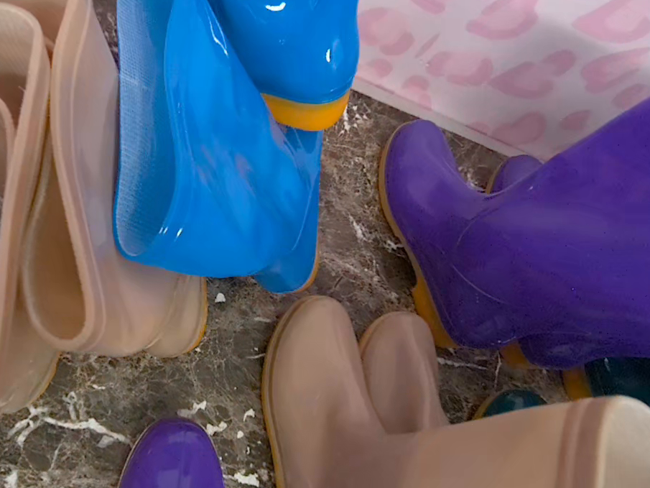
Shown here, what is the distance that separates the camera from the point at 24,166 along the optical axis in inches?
5.22

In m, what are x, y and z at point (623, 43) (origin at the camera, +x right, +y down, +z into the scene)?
(0.300, -0.197, 0.622)

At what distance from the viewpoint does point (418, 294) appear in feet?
1.843

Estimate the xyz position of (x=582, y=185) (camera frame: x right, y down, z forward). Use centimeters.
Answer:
(18.8, -4.1, 44.0)

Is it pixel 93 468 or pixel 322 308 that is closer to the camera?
pixel 93 468

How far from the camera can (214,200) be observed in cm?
25.1

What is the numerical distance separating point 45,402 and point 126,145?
23.5 centimetres

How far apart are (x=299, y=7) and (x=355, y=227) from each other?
249 millimetres

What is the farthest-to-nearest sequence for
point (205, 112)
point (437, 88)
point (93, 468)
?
point (437, 88)
point (93, 468)
point (205, 112)

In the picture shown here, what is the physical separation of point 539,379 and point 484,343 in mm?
136

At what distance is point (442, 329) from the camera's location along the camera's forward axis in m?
0.544

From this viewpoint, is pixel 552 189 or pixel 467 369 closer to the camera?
pixel 552 189

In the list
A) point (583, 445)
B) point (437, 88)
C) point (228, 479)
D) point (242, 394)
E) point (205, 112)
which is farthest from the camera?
point (437, 88)

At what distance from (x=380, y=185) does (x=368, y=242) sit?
0.068m

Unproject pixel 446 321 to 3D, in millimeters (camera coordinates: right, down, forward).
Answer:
(115, 75, 538)

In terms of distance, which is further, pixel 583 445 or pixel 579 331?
pixel 579 331

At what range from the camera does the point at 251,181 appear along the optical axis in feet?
1.036

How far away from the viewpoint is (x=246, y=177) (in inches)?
12.04

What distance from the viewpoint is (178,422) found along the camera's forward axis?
0.355m

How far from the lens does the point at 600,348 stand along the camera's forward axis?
537 millimetres

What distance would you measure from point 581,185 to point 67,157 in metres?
0.401

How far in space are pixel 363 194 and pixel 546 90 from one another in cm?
26.7

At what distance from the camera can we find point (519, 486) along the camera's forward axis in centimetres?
23.7
